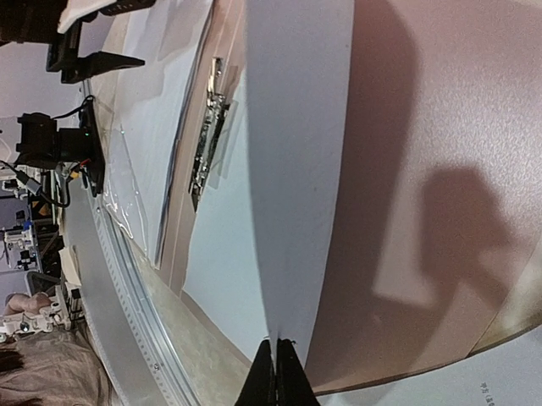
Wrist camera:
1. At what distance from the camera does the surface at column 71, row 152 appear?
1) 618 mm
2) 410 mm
2) 410 mm
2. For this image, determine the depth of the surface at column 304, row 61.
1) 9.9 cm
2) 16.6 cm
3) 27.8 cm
2) 16.6 cm
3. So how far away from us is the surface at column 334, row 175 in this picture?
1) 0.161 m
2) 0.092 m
1) 0.161 m
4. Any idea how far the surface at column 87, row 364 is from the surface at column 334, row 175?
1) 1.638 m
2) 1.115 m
2) 1.115 m
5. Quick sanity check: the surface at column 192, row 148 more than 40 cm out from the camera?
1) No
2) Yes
1) No
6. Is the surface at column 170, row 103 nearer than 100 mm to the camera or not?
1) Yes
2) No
2) No
